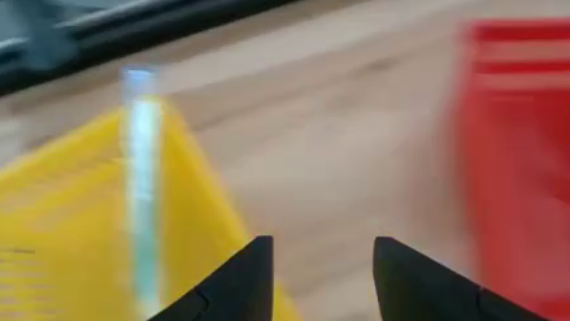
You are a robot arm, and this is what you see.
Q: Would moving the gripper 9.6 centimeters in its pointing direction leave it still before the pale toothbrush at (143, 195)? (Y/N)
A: N
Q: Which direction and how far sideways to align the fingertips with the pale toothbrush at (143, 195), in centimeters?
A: It's 7 centimeters left.
